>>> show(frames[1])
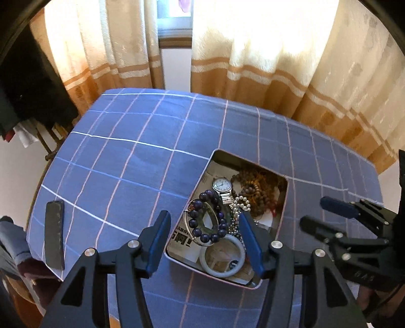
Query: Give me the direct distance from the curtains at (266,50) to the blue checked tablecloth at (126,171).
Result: 665 mm.
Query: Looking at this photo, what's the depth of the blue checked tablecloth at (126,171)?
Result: 285 mm.
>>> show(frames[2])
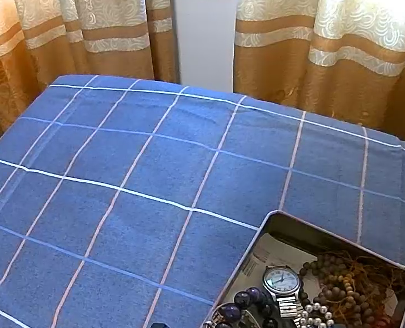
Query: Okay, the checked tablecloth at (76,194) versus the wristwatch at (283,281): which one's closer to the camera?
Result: The wristwatch.
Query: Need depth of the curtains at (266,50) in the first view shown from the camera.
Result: 448 mm.
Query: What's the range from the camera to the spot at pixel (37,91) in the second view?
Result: 1042 mm.
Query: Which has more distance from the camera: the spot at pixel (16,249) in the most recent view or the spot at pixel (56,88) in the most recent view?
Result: The spot at pixel (56,88) in the most recent view.
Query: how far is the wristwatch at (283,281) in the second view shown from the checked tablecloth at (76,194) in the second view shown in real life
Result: 256 mm.
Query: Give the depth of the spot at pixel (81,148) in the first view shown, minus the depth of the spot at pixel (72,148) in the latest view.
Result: -139 mm.
